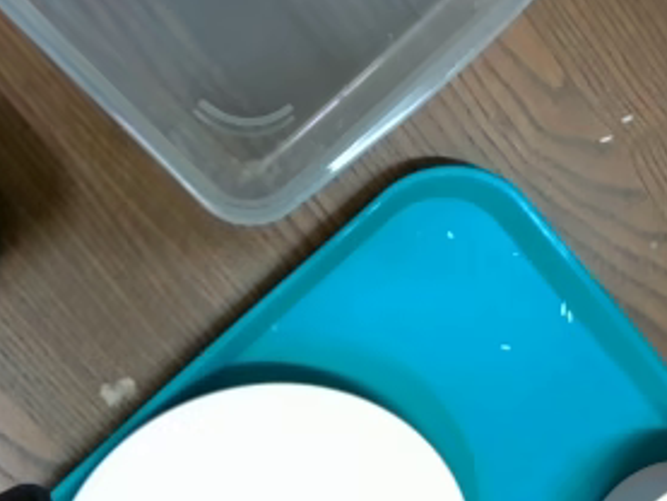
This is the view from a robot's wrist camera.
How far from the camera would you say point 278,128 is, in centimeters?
34.7

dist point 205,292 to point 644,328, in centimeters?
21.6

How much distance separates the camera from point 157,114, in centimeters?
34.1

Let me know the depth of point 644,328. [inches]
15.0

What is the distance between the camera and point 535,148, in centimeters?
36.3

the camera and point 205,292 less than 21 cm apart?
No.

